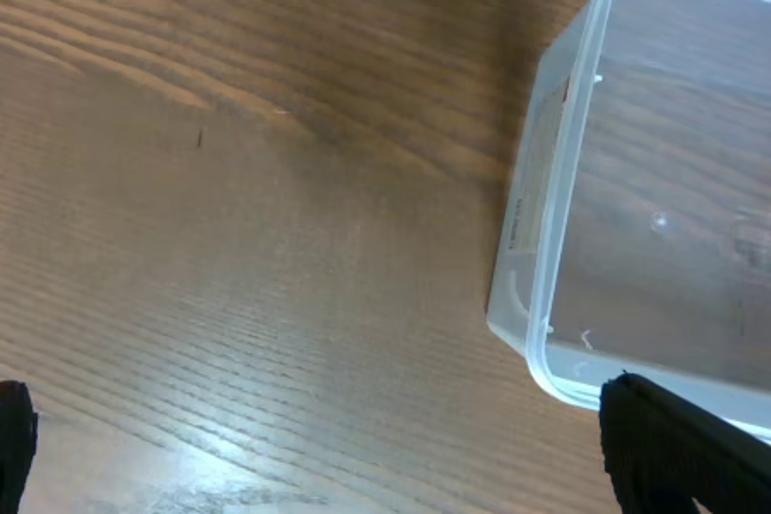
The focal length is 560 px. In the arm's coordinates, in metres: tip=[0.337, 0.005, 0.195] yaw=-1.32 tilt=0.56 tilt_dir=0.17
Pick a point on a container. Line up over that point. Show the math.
Container: pixel (687, 259)
Spot straight below the gripper: (315, 310)
Offset right in the image ≈ 0.207 m
Offset up in the image ≈ 0.029 m
Image right, in the arm's axes = (cos(yaw), sin(yaw)) = (cos(-1.32), sin(-1.32)) = (0.248, -0.969)
Image up, in the arm's axes = (-sin(yaw), cos(yaw)) = (0.969, 0.248)
Move = offset right * image right + offset up * image up = 0.207 * (0.248, -0.969) + 0.029 * (0.969, 0.248) = (0.079, -0.193) m
Target = tip + move = (0.337, 0.005) + (0.079, -0.193) = (0.416, -0.188) m
Distance to move = sqrt(0.079^2 + (-0.193)^2) = 0.209 m
Already lined up (within 0.02 m)? 0.209 >= 0.02, so no
